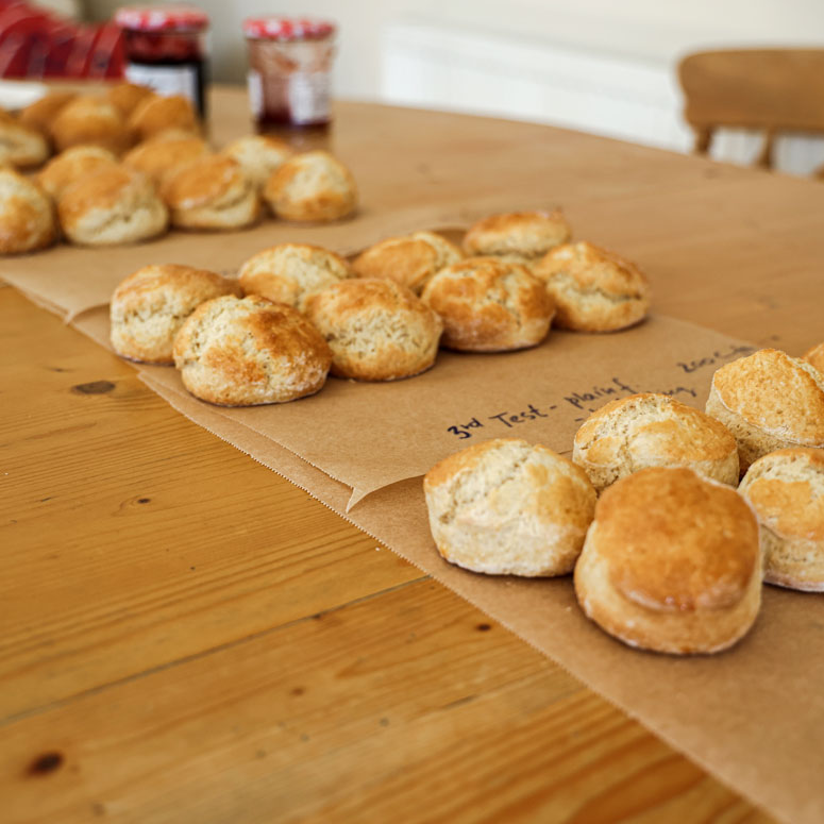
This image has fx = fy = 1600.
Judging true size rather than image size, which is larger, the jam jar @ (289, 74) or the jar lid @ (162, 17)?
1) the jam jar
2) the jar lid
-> 1) the jam jar
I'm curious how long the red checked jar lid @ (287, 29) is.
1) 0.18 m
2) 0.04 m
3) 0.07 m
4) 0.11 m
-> 3) 0.07 m
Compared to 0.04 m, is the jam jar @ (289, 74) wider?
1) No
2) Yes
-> 2) Yes
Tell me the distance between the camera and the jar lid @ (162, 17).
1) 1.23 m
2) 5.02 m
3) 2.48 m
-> 1) 1.23 m
